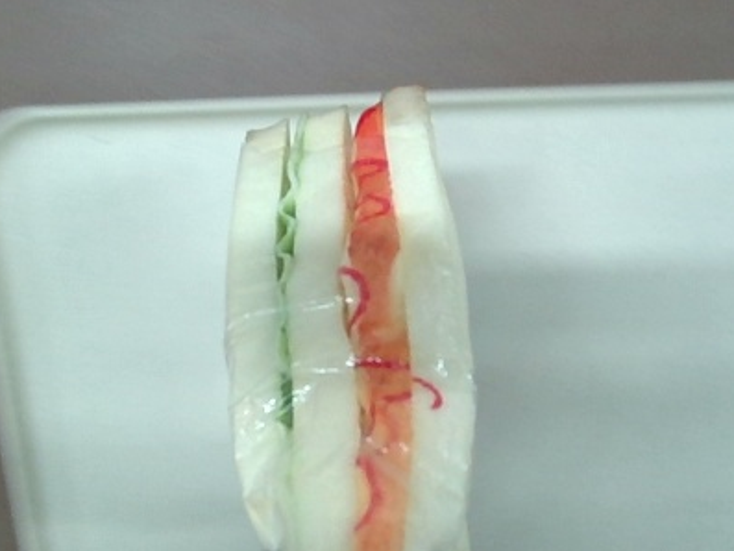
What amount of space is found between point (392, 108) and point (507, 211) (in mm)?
153

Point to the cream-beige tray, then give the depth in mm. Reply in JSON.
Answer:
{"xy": [664, 370], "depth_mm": 311}

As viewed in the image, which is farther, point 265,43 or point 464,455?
point 265,43

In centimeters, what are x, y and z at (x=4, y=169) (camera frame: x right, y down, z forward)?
(-14.6, -4.3, 30.0)

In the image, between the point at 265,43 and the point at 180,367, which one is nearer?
the point at 265,43

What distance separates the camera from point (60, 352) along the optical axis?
317mm

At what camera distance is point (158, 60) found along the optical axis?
0.971ft

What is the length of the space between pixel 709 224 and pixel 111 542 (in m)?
0.30

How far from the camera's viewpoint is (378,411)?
0.416 ft

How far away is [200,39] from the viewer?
294 millimetres

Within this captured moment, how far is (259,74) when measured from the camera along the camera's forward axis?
29.6 centimetres

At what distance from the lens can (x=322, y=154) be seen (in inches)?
6.14

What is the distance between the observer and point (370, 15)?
29.0 centimetres

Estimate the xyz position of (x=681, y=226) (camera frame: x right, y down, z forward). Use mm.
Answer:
(134, -21, 299)

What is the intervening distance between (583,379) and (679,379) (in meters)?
0.04

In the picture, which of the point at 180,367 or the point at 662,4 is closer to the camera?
the point at 662,4

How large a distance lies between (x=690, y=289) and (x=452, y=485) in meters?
0.22

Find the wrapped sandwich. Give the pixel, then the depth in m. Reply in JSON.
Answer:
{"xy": [352, 407], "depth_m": 0.127}

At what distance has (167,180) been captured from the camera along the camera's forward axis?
0.30m
